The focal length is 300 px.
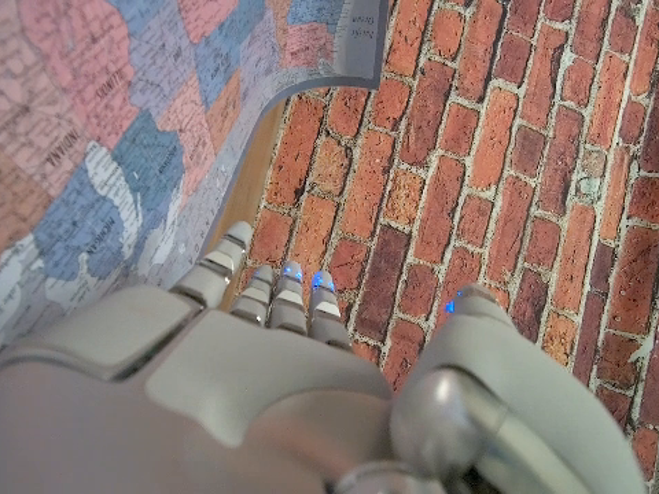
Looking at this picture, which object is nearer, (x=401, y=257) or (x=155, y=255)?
(x=155, y=255)

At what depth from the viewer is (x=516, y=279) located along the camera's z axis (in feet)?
1.853

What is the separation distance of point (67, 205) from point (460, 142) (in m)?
0.587

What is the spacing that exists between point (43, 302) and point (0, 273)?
0.080ft

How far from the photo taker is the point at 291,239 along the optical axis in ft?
1.733

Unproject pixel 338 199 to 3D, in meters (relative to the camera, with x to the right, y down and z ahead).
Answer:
(0.015, -0.076, 0.542)

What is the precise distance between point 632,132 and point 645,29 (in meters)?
0.191

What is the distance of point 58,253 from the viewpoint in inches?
4.99

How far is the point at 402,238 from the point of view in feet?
1.793

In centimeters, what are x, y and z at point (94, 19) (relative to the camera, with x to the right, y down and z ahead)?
(-9.2, -8.2, 11.9)

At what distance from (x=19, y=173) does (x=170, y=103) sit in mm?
102

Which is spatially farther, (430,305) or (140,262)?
(430,305)

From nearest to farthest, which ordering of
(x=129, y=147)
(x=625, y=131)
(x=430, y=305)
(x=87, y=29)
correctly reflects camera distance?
(x=87, y=29), (x=129, y=147), (x=430, y=305), (x=625, y=131)

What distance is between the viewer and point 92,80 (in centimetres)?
12.5

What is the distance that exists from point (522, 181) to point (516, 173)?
17mm

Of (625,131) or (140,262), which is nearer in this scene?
(140,262)

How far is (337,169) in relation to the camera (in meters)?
0.545

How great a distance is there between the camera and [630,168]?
62.6 centimetres

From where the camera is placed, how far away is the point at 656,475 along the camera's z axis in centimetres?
55.0

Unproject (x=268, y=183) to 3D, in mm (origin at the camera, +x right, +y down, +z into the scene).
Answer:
(-106, -102, 530)

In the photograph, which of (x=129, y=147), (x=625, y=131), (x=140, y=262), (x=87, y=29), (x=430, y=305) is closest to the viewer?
(x=87, y=29)

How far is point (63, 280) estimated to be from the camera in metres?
0.133
